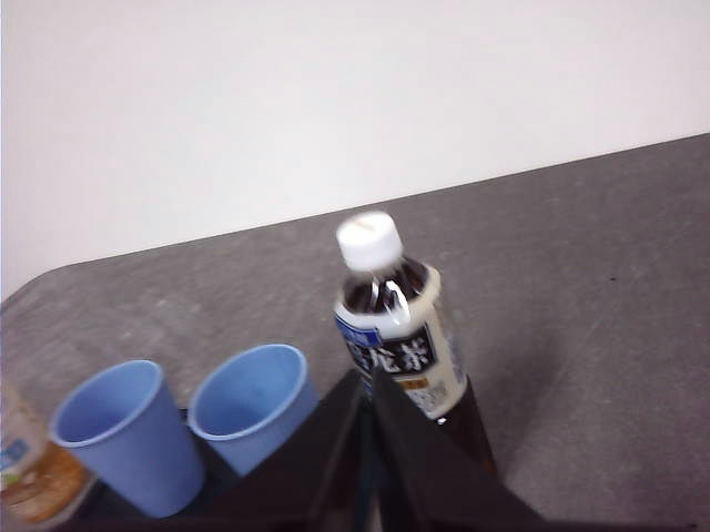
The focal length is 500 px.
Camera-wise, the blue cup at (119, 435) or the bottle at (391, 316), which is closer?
the bottle
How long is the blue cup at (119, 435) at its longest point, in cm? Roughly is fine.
about 12 centimeters
